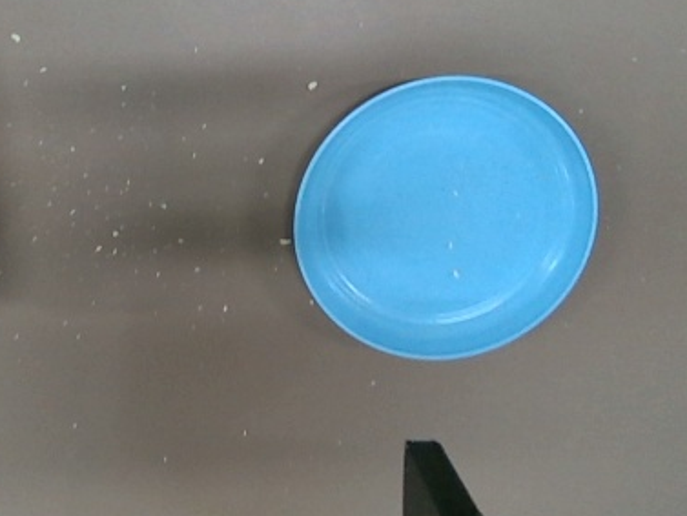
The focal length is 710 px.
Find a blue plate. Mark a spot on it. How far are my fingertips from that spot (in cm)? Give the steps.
Where the fingertips would meet: pixel (199, 455), depth ≈ 16.4 cm
Blue plate: pixel (445, 217), depth ≈ 48.2 cm
Ahead = object depth - fingertip depth = 48.2 - 16.4 = 31.8 cm
Right of the fingertips ≈ 14.8 cm
Down from the fingertips ≈ -4.2 cm
Straight-line distance = √(ahead² + right² + down²) = √(31.8² + 14.8² + (-4.2)²) = 35.3 cm
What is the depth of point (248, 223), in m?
0.495
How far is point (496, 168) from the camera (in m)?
0.469
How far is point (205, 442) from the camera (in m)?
0.551
